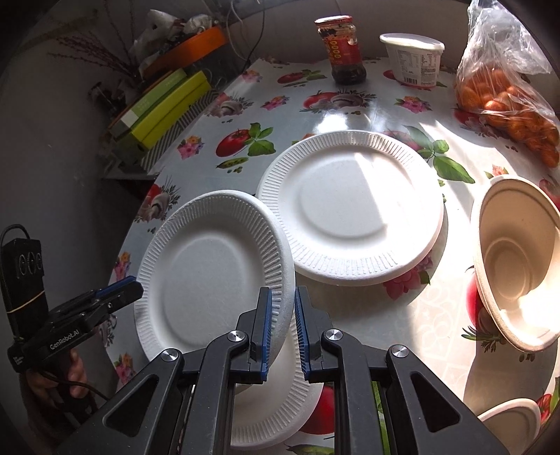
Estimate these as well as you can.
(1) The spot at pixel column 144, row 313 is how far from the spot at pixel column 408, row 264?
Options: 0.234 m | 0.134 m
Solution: 0.234 m
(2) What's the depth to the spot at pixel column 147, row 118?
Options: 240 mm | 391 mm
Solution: 391 mm
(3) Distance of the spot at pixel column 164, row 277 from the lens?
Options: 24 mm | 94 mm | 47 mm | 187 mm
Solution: 187 mm
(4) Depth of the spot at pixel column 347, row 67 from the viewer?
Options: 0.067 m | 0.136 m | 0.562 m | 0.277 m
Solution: 0.277 m
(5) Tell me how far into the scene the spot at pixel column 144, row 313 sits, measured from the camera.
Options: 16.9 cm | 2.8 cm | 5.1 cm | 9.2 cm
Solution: 16.9 cm
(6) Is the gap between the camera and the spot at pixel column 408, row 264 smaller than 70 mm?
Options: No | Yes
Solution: No
